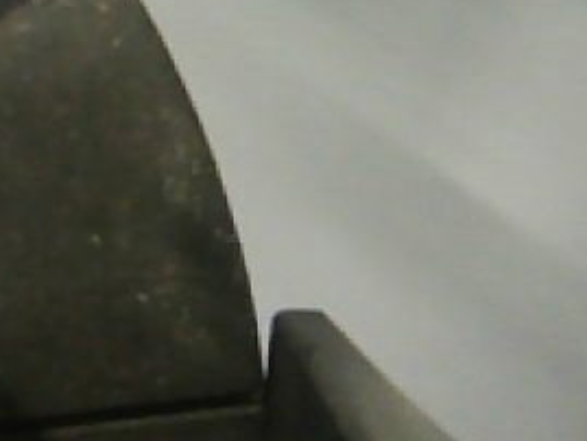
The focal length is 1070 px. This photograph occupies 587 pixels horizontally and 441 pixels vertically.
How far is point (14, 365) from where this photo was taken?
124 millimetres

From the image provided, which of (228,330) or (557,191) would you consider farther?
(557,191)

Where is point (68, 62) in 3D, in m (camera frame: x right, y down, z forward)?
(-0.026, -0.018, 0.122)

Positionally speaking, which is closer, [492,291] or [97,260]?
[97,260]

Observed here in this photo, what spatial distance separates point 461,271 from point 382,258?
12.3 centimetres

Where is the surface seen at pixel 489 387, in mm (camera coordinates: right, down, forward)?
(264, 227, 1591)

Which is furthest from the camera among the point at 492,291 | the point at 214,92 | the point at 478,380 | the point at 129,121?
the point at 214,92

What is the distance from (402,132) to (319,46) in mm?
239

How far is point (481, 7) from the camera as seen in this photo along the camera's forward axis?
222.4 centimetres

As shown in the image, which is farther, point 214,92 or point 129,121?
point 214,92

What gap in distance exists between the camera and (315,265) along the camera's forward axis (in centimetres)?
165.0

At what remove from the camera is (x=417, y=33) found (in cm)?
210.8

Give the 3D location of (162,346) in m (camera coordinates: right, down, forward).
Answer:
(-0.015, 0.015, 0.128)

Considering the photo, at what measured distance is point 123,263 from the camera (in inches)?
4.93

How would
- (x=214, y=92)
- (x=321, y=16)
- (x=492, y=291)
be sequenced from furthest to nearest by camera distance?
(x=321, y=16), (x=214, y=92), (x=492, y=291)

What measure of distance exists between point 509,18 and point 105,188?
217.8cm

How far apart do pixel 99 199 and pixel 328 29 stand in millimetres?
1963

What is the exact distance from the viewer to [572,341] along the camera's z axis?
1.69m

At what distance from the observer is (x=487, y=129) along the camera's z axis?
1.97 meters

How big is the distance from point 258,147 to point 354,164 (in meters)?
0.16

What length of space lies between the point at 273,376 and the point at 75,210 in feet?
0.10

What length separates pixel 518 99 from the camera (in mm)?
2049

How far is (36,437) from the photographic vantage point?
0.414 feet
